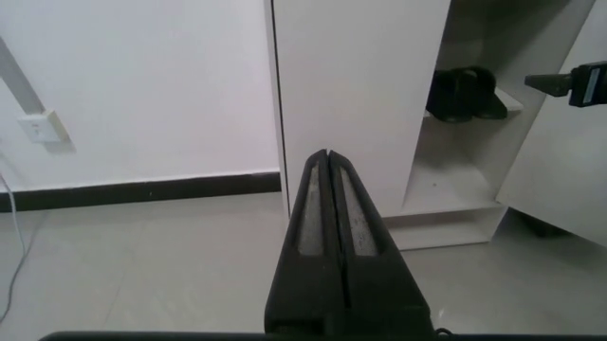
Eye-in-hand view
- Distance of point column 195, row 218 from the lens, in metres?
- 0.671 meters.
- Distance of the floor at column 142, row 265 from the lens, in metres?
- 0.594 meters.
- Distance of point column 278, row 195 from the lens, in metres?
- 0.715 meters.
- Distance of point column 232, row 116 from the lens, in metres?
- 0.614 meters.
